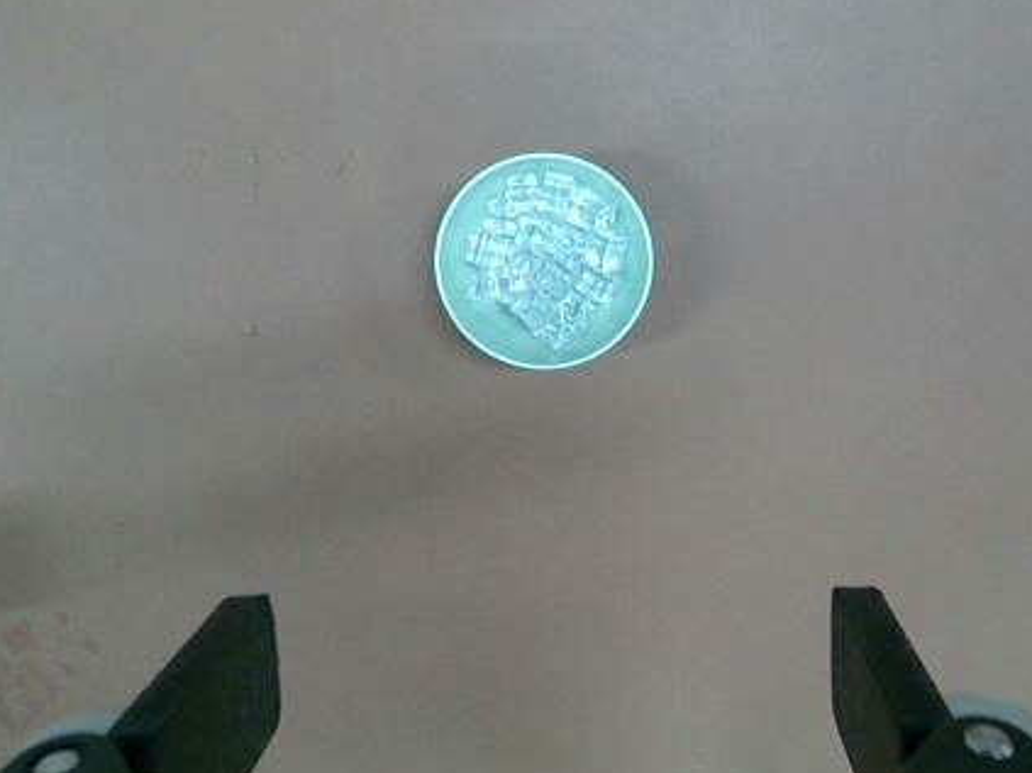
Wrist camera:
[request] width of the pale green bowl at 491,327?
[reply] around 13.5 centimeters
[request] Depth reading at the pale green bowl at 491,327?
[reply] around 60.1 centimeters
